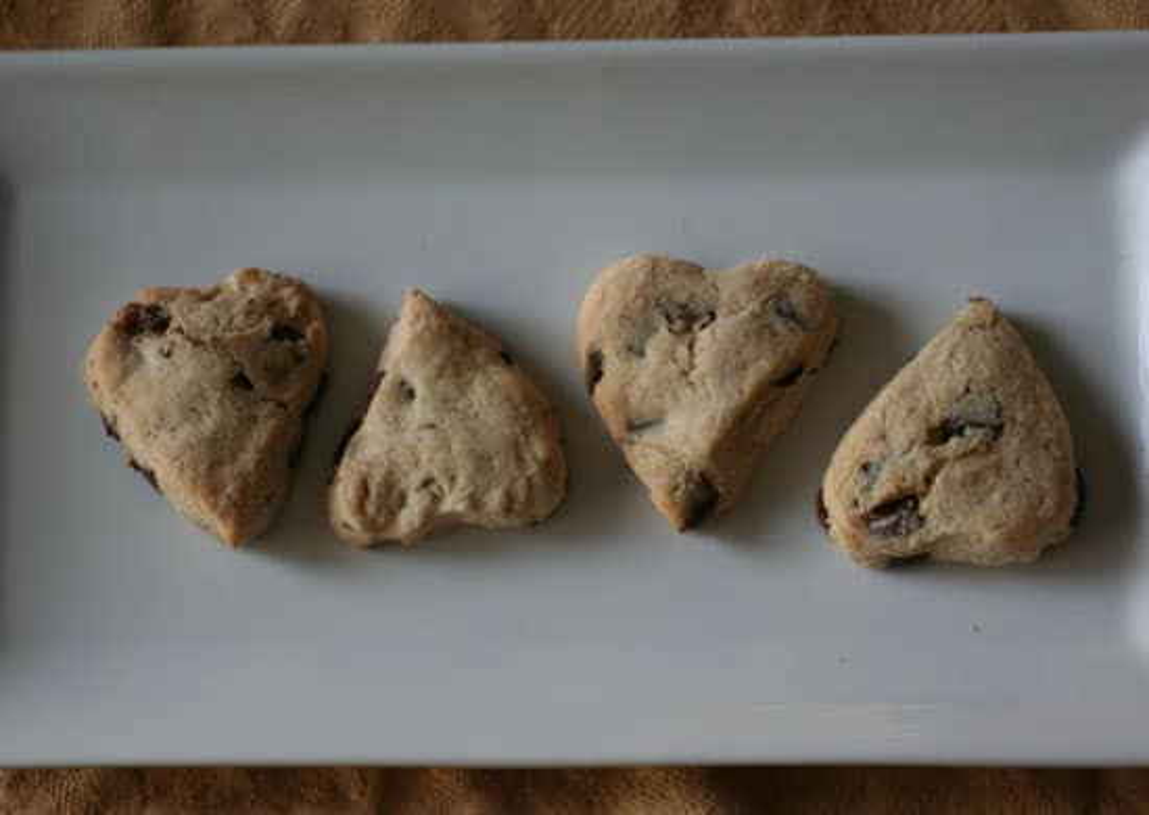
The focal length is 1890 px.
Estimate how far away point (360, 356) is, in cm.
43.1
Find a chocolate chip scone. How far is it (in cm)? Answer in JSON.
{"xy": [212, 393], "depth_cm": 41.5}
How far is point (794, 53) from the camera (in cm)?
42.2
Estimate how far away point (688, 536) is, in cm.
42.3
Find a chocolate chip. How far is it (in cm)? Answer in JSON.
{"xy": [968, 418], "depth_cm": 40.9}
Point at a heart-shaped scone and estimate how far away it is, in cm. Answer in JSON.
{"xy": [700, 368], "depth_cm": 41.3}
